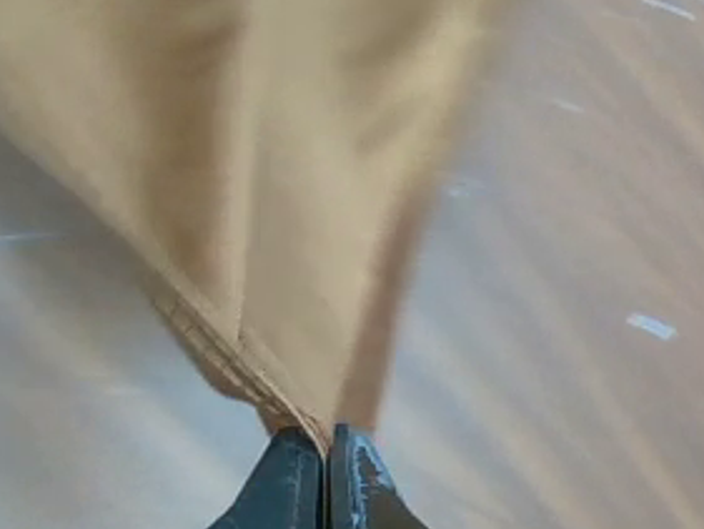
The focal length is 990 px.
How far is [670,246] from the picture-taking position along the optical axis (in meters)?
0.352

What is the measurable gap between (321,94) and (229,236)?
0.173 feet

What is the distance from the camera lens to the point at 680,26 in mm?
350

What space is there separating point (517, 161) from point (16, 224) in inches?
6.32

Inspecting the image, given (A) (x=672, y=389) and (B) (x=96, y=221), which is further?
(A) (x=672, y=389)

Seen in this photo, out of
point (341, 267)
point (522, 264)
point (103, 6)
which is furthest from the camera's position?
point (522, 264)

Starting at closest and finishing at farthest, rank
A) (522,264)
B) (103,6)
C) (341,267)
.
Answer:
(103,6)
(341,267)
(522,264)

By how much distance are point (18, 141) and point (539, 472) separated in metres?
0.200

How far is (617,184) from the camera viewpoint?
34.4 cm

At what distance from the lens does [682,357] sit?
1.163ft

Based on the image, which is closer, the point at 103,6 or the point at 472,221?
the point at 103,6

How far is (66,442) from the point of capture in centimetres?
28.6

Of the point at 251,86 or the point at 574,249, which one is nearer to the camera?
the point at 251,86

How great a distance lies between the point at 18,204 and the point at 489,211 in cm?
14.8

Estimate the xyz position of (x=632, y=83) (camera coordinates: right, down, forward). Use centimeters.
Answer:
(9.6, -6.2, 34.5)

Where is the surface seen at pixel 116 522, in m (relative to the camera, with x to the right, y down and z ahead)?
(-0.071, 0.078, 0.291)

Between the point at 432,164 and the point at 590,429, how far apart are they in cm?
10.9

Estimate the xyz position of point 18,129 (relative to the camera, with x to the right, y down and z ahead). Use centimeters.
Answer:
(-9.4, -3.8, 27.9)

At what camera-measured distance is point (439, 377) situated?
324mm

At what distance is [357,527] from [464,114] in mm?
239

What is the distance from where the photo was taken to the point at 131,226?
0.942 feet

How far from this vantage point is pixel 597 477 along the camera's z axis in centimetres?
34.5

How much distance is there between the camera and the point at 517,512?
334 millimetres
